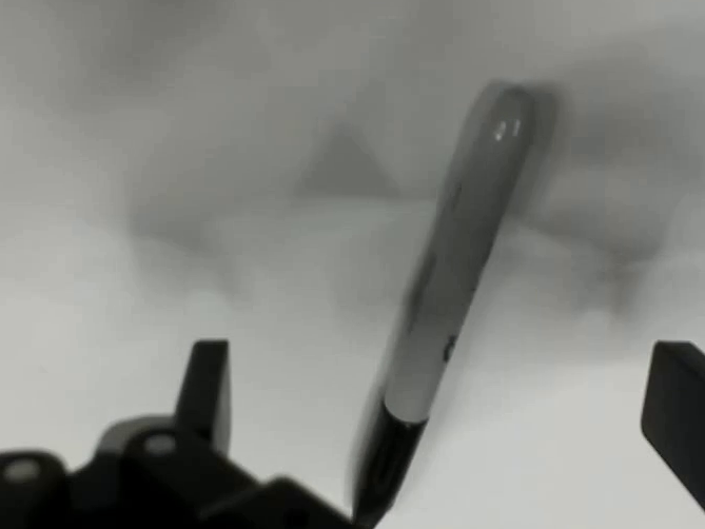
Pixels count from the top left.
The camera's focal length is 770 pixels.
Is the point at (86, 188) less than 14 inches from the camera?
Yes
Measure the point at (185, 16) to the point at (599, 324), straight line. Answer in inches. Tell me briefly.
About 4.7 inches.
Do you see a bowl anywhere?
No
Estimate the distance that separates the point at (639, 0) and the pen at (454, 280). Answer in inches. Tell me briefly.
Roughly 2.6 inches in a straight line.
